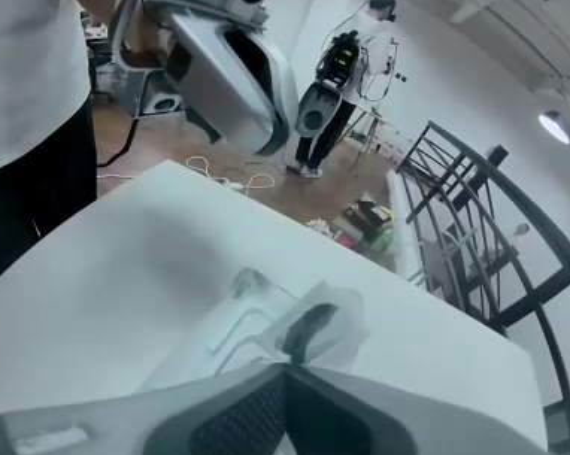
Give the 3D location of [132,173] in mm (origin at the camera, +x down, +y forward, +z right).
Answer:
(-417, 1485, -1127)

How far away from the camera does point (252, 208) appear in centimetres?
31.5

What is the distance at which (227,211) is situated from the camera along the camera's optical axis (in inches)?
11.56

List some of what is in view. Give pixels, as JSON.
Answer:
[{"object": "pack", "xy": [255, 314]}]

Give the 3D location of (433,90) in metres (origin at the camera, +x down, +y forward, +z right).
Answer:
(-2.513, 3.311, 2.611)

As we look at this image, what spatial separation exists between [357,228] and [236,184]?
1.023m

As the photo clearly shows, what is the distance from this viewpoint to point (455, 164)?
1.630 metres

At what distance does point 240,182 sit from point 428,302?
168.5cm

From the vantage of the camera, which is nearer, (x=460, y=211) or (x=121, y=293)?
(x=121, y=293)

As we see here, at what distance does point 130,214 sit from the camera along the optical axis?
233 mm

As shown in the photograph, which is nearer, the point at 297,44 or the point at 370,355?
the point at 370,355

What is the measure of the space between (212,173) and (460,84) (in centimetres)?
440.8

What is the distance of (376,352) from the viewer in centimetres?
20.7

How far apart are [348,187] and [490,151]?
7.738ft

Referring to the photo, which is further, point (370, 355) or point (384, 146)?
point (384, 146)

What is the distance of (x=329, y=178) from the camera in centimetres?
243.0

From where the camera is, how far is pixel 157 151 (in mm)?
1769

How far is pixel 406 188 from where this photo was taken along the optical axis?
2.544m
